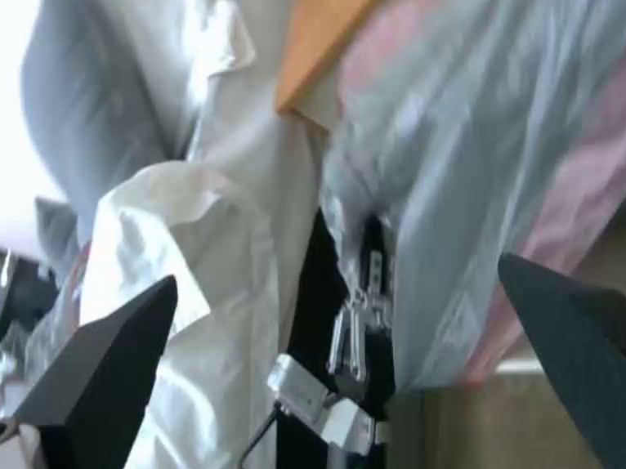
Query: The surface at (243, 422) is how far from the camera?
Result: It's 21 inches away.
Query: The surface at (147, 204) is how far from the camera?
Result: It's 18 inches away.
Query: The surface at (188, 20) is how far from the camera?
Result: It's 28 inches away.
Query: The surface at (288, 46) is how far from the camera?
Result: It's 24 inches away.
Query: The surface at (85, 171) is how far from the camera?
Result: It's 26 inches away.
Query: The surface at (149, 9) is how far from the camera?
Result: It's 27 inches away.
